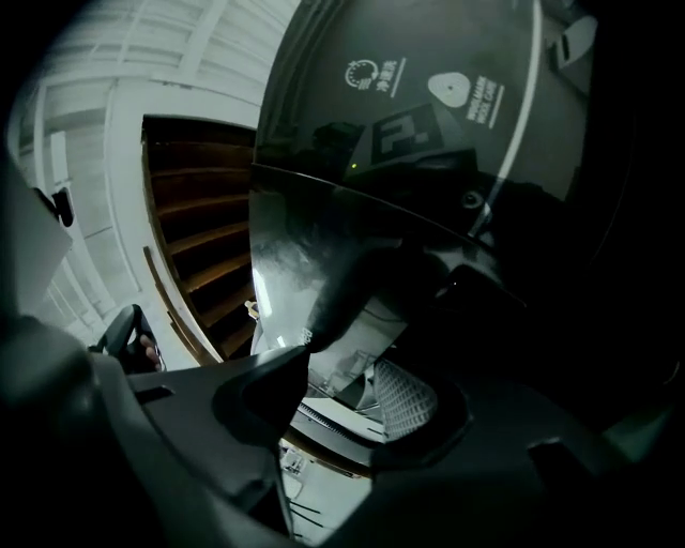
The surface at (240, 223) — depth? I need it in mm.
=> The depth is 1353 millimeters.
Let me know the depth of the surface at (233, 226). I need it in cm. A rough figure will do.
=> About 127 centimeters.
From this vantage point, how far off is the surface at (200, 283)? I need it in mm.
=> Around 955 millimeters.
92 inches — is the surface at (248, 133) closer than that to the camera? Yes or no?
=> yes
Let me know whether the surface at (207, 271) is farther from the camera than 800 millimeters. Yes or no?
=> yes
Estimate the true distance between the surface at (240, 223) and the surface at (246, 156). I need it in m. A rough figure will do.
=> I'd say 0.76 meters.
